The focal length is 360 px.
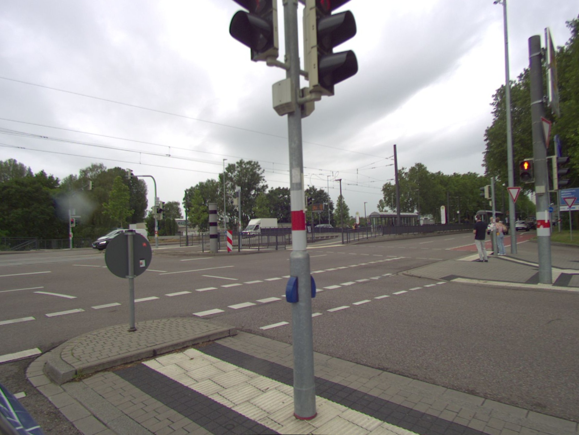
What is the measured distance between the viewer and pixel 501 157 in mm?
42350

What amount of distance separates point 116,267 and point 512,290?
13049 mm

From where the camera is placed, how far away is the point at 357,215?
174 ft

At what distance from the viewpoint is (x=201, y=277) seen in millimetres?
10810

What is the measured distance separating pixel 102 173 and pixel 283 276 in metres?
69.6

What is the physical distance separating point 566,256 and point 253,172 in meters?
63.9

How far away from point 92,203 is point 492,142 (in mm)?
62232

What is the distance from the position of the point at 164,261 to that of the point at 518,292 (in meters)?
13.1

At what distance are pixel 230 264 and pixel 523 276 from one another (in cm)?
1001

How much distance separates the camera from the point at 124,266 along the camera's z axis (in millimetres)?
14281

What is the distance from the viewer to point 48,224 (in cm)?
6604

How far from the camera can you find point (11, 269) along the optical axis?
13.4 meters

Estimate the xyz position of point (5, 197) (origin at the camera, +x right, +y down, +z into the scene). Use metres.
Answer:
(-44.96, -3.04, 57.27)

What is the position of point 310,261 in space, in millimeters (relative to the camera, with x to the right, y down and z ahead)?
(872, 1783, 15005)

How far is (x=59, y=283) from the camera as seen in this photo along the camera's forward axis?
9861mm

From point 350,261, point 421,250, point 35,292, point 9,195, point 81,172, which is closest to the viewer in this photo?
point 35,292

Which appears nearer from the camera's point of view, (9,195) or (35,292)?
(35,292)

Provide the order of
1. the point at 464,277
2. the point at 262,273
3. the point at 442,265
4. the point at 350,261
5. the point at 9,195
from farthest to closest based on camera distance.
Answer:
the point at 9,195 > the point at 350,261 > the point at 442,265 > the point at 262,273 > the point at 464,277

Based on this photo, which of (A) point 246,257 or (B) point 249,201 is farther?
(B) point 249,201

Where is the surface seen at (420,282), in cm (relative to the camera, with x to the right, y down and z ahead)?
(346, 166, 953)

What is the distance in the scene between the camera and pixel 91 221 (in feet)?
226

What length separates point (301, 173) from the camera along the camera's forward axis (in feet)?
140

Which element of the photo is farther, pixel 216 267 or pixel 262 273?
pixel 216 267
